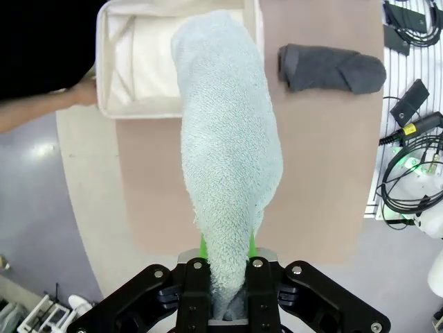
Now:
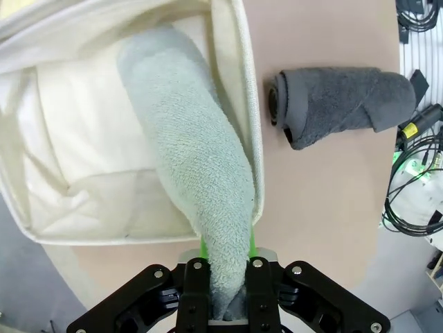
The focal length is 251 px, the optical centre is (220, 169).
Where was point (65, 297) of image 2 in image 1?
[79, 263]
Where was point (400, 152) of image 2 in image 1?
[400, 148]
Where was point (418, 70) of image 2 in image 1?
[419, 79]
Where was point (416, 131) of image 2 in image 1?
[414, 130]
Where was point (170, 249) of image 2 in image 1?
hidden
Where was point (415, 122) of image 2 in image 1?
[415, 123]
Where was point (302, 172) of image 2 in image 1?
[301, 122]
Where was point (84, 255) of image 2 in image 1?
[126, 164]
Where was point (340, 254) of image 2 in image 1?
[331, 214]
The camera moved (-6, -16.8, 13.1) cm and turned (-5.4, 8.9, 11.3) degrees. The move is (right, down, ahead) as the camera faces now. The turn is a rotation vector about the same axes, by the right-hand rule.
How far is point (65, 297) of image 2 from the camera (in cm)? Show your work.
Match in image 1: (79, 263)
Lens distortion: too large to triangulate
Depth by eye: about 174.3 cm
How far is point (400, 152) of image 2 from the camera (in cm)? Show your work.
Match in image 1: (400, 148)
Lens distortion: too large to triangulate
Depth by eye: about 51.7 cm
